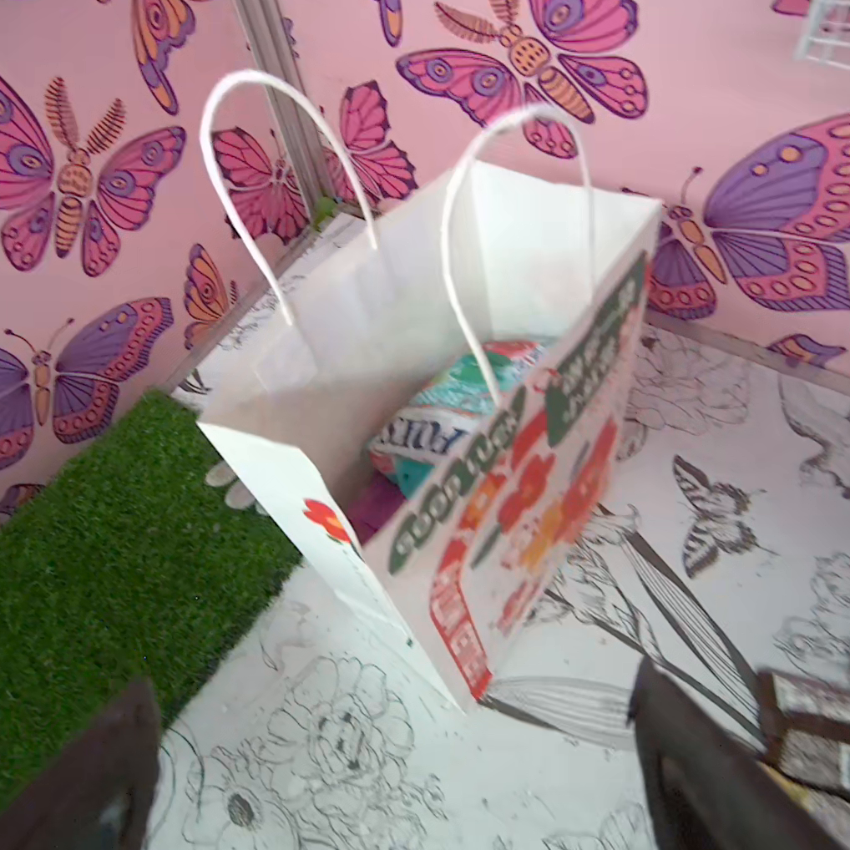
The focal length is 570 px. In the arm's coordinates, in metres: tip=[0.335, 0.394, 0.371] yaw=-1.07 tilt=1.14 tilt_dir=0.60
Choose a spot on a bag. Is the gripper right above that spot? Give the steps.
Bag: at (538, 274)
Spot straight below the gripper: (500, 817)
Gap right in the picture ≈ 0.063 m
Gap up in the picture ≈ 0.240 m
Picture right, in the arm's axes = (cos(yaw), sin(yaw)) = (cos(-1.07), sin(-1.07)) = (0.480, -0.877)
Picture up, in the arm's axes = (-sin(yaw), cos(yaw)) = (0.877, 0.480)
Move = gap right * picture right + gap up * picture up = 0.063 * (0.480, -0.877) + 0.240 * (0.877, 0.480) = (0.241, 0.060) m
Target = tip + move = (0.335, 0.394) + (0.241, 0.060) = (0.576, 0.454) m
Length of the move = sqrt(0.241^2 + 0.060^2) = 0.248 m
Lined up (within 0.02 m)? 0.248 >= 0.02, so no
